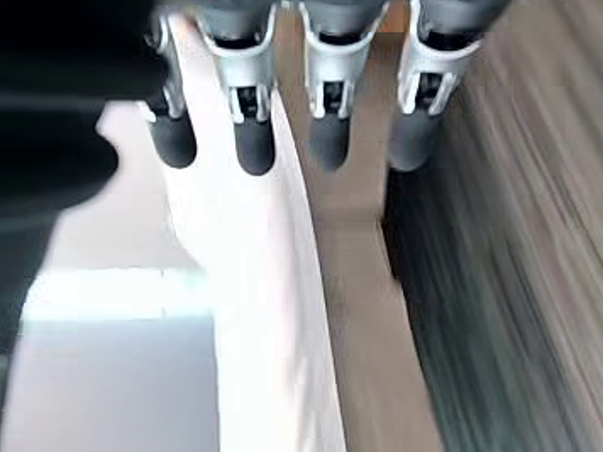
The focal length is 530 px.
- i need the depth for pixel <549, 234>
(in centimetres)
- Estimated at 97.8 centimetres.
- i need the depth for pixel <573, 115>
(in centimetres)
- Estimated at 93.3 centimetres.
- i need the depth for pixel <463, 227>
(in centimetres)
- Estimated at 121.7 centimetres.
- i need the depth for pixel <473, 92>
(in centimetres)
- Estimated at 118.8 centimetres.
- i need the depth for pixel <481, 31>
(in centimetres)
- Estimated at 11.8 centimetres.
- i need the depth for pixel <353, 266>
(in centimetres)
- Estimated at 97.8 centimetres.
